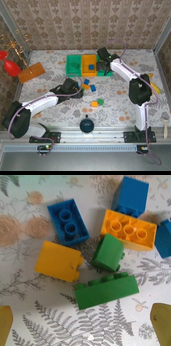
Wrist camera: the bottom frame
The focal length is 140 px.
Prompt: Tell me the gap between the fingertips and the long green brick at (106, 290).
Response: Distance from the claw tips to the long green brick at (106, 290) is estimated at 0.049 meters.

